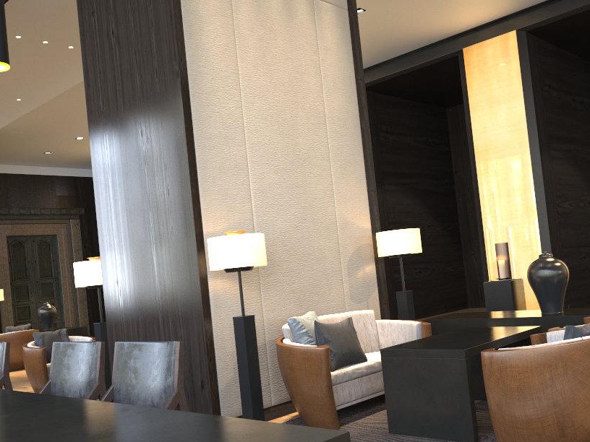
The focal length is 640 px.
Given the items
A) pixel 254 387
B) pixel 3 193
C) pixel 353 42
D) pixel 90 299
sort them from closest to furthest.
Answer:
pixel 254 387 → pixel 353 42 → pixel 3 193 → pixel 90 299

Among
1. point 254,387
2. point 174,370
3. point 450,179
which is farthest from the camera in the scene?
point 450,179

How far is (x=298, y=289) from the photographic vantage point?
4987 millimetres

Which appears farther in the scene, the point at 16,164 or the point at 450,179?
the point at 16,164

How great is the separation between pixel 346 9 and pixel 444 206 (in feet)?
24.5

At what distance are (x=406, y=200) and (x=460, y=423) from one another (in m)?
8.51

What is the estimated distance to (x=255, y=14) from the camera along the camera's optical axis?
5.05 metres

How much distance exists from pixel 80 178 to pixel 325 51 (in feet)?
41.6

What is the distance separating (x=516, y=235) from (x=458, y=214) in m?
3.89

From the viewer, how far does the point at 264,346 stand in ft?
15.2

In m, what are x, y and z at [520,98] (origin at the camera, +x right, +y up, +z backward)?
(3.20, 1.73, -9.23)

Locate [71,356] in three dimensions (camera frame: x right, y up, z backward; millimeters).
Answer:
(-1056, -640, -2981)

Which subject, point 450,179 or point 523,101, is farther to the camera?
point 450,179

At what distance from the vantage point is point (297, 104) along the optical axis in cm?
527

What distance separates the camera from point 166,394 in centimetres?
237

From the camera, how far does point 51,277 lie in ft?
52.5

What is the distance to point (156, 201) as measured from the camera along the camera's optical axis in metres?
4.60

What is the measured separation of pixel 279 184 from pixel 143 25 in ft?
4.98

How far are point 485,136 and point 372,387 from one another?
6.09 metres

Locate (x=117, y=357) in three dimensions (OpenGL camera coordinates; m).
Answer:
(-0.74, -0.57, -2.64)

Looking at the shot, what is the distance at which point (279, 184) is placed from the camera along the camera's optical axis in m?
4.99

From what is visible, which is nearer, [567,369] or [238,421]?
[238,421]

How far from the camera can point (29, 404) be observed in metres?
2.02
